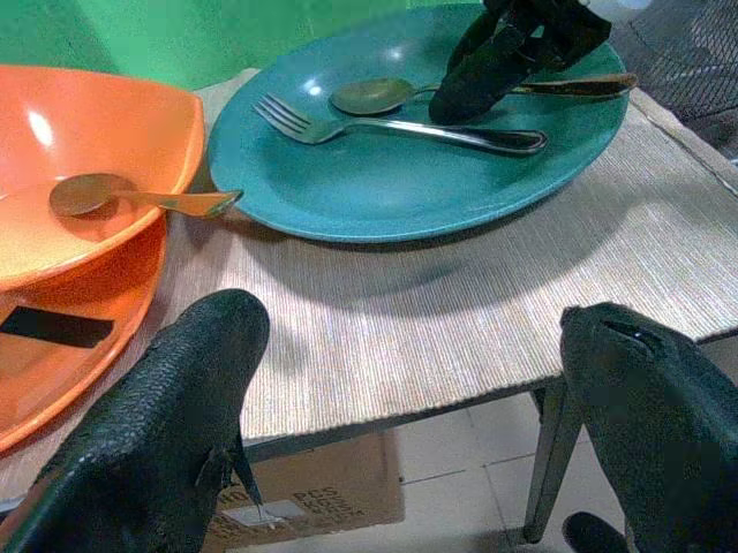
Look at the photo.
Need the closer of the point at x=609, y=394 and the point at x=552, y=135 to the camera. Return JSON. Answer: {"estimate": "point at x=609, y=394"}
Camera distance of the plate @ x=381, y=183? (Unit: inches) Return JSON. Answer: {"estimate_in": 10.1}
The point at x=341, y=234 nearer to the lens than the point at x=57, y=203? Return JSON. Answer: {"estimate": true}
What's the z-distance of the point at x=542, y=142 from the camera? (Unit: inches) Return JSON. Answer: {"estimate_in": 9.3}
